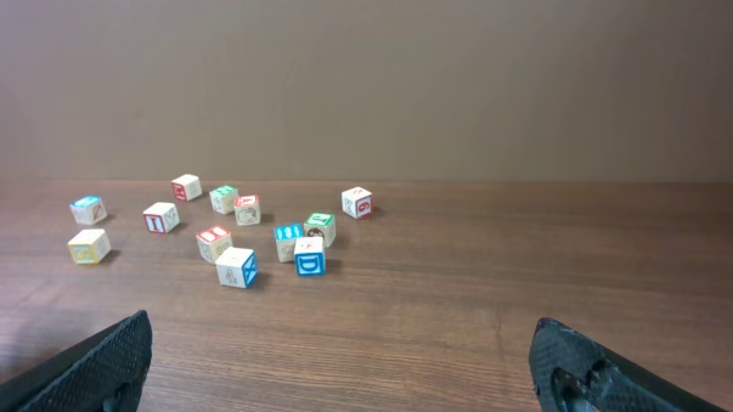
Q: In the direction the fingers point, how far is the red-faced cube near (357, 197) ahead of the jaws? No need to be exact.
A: 0.39 meters.
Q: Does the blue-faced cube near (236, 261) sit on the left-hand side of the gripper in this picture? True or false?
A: True.
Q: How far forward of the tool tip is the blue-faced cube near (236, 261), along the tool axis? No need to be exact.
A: 0.26 meters.
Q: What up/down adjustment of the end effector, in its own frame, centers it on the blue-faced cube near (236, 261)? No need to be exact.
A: 0.16 meters down.
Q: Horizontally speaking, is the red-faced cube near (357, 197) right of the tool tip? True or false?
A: True.
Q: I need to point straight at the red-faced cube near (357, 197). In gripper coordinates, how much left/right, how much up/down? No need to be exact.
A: 0.02 meters right, then 0.15 meters down.
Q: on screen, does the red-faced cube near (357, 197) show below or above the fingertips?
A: Above.
